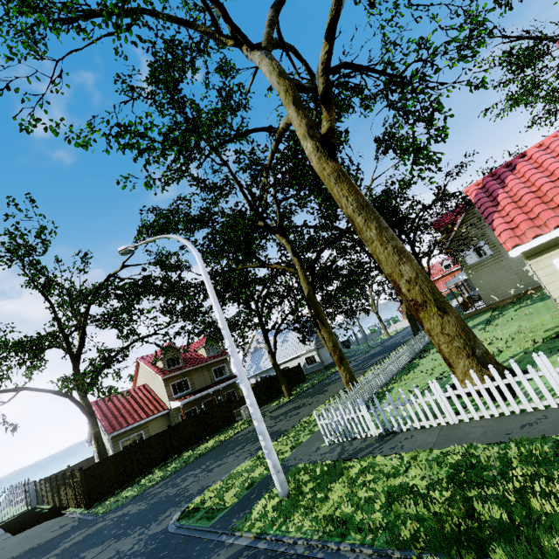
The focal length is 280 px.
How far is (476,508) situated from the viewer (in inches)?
169

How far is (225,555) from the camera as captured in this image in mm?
6023

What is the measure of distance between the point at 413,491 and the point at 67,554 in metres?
13.3

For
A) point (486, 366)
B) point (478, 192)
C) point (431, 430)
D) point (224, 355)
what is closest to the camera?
point (431, 430)

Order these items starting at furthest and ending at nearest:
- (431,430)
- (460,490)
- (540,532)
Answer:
1. (431,430)
2. (460,490)
3. (540,532)

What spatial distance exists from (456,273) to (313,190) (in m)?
53.1

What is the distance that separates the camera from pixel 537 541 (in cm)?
347

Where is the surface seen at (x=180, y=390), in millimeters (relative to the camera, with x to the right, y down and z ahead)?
(-9959, 11187, 28078)

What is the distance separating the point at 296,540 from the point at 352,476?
6.58 ft

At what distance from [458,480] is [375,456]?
8.84 ft

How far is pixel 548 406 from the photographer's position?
6031 mm

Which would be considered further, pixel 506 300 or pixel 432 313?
pixel 506 300

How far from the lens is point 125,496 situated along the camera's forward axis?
51.1ft

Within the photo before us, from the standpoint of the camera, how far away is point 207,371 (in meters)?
31.0

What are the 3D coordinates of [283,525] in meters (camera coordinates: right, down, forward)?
(0.09, 5.42, 6.16)

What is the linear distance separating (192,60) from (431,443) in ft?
82.8

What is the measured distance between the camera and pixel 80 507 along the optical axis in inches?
699

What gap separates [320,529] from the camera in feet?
17.9

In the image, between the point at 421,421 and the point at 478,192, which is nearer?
the point at 421,421

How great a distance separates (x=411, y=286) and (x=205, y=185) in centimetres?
1649

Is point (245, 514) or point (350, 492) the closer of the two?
point (350, 492)

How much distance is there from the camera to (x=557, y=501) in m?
3.74

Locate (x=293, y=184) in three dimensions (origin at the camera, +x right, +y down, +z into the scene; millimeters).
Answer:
(944, -6209, 18312)
